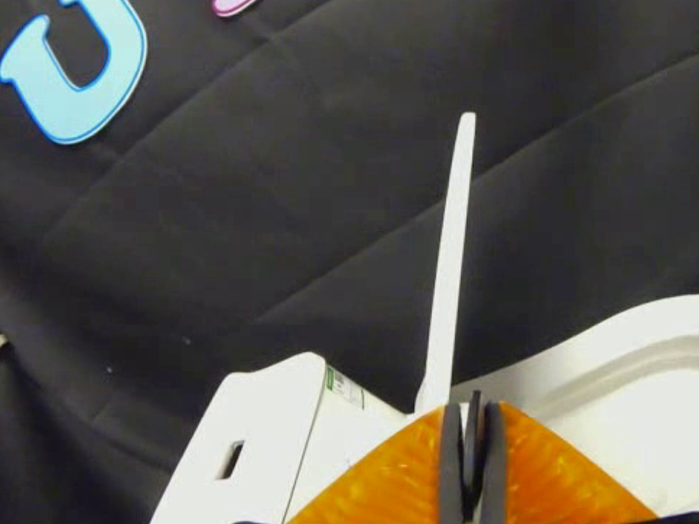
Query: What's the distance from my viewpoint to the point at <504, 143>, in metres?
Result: 0.632 metres.
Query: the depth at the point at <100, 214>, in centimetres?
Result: 74.7 centimetres.
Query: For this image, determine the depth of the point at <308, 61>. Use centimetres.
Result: 61.1 centimetres.
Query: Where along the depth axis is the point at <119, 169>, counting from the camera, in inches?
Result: 27.9 inches.
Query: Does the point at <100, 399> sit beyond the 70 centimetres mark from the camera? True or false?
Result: True.
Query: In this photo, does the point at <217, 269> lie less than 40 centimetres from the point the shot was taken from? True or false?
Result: False.
